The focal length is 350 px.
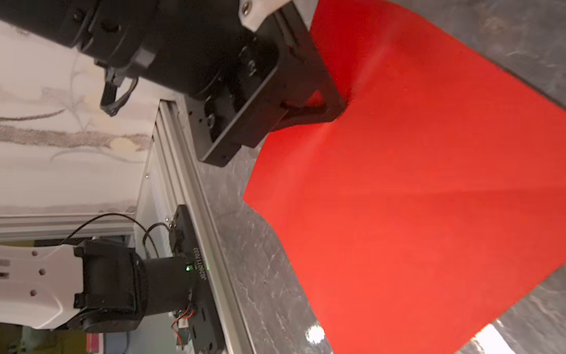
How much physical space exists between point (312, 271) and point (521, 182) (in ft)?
0.49

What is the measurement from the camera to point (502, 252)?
0.16 meters

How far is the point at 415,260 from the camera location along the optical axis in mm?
192

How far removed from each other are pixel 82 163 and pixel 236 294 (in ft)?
1.52

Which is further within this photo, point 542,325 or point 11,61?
point 11,61

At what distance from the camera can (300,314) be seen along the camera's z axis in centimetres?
27.0

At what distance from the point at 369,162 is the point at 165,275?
0.29 m

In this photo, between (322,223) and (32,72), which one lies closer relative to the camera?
(322,223)

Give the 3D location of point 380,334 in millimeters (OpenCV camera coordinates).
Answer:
(58, 88, 208)

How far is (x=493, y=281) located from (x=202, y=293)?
0.32m

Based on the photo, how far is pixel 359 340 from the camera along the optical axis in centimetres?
22.1

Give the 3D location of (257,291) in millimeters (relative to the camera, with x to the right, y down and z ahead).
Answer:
(-24, 99, 323)

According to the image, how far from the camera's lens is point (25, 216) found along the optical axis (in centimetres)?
69.3

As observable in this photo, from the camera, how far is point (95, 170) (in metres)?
0.68

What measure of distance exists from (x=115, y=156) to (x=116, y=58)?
58.2cm

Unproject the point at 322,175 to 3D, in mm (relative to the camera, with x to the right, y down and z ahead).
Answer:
(29, -1, 255)

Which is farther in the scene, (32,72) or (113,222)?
(113,222)

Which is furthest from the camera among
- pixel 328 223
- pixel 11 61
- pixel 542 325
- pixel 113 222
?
pixel 113 222

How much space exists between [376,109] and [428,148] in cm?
4.3

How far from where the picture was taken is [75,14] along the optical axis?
0.422ft

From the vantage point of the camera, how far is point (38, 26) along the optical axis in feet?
0.42

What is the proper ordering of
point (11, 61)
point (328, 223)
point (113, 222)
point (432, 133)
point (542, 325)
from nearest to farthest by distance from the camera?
1. point (542, 325)
2. point (432, 133)
3. point (328, 223)
4. point (11, 61)
5. point (113, 222)

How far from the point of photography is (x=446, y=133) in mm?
181
